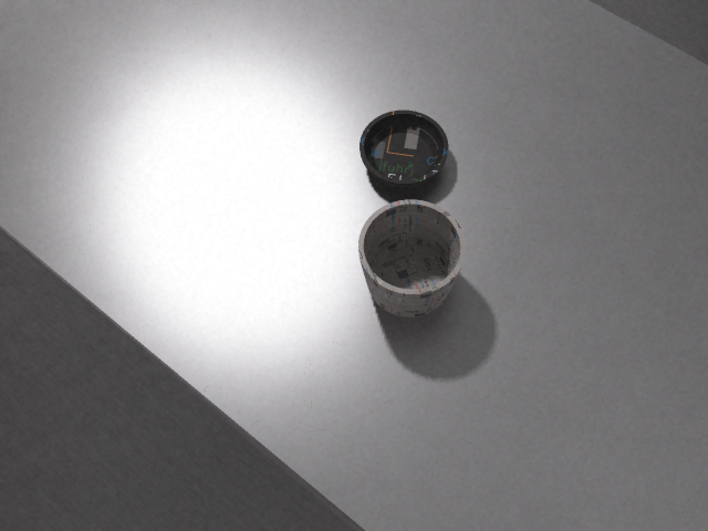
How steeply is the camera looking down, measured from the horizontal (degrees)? 63 degrees
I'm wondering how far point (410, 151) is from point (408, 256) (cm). 12 cm
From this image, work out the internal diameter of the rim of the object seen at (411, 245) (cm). 9 cm
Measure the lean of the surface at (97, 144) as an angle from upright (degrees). 90 degrees
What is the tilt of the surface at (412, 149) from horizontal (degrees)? 0 degrees
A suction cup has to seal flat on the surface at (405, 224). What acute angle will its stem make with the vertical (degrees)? 83 degrees
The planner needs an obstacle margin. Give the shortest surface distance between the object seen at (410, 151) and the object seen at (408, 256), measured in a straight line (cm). 5 cm
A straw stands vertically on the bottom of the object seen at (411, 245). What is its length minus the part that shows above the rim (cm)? 7 cm
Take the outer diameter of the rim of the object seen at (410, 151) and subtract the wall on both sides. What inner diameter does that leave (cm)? 8 cm
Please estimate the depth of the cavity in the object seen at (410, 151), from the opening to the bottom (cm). 2 cm
